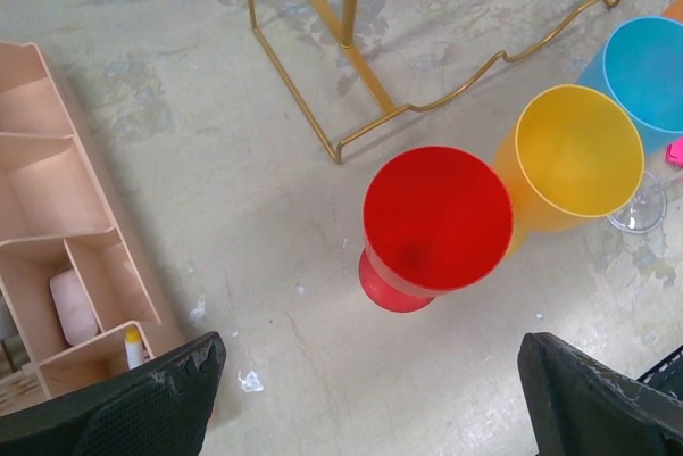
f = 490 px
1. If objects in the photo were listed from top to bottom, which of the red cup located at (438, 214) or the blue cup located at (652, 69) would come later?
The red cup
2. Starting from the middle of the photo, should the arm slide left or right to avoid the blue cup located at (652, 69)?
Left
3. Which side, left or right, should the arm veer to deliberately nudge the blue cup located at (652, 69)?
Right
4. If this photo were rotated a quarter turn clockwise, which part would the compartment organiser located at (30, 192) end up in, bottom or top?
Top
